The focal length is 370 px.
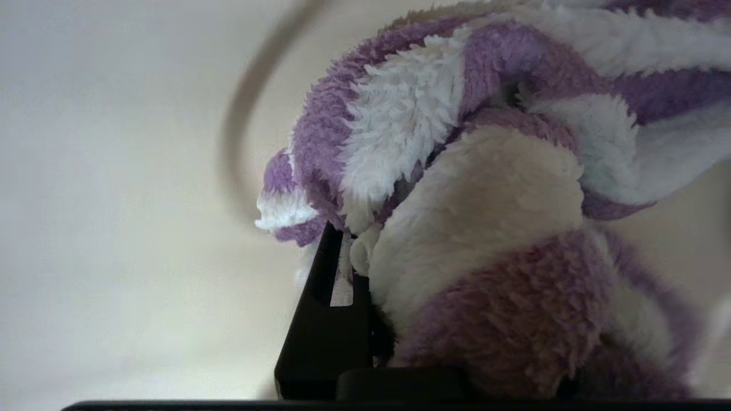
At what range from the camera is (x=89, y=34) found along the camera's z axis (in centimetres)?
12.9

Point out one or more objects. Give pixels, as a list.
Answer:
- purple-and-white towel (486, 228)
